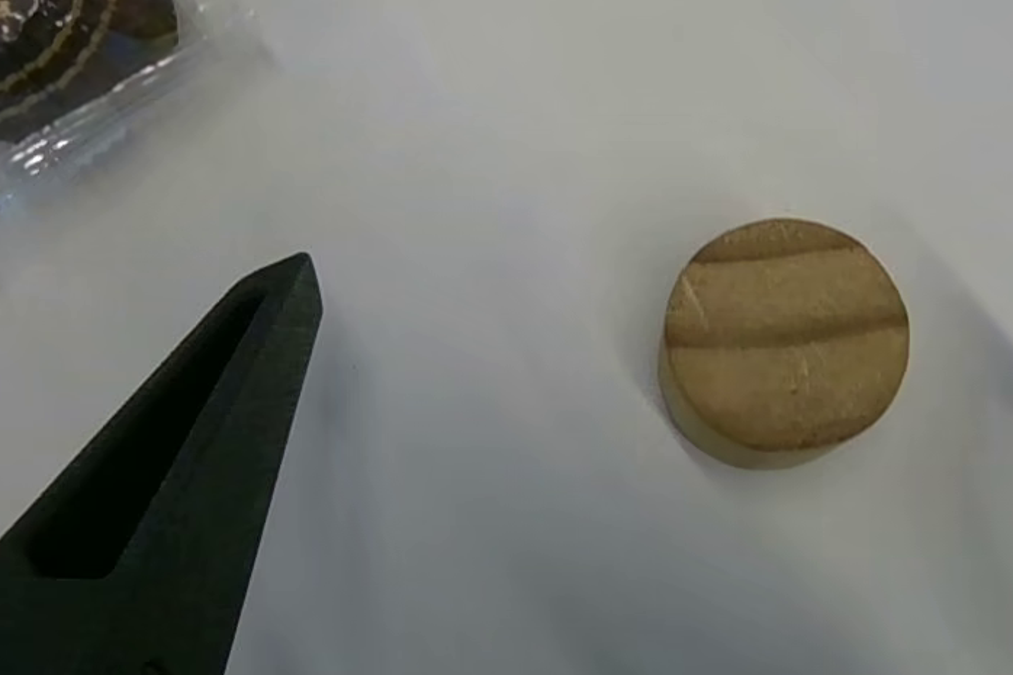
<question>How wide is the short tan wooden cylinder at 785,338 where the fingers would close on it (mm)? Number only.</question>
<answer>33</answer>
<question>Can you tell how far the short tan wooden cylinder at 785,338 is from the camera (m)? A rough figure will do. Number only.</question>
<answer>0.13</answer>
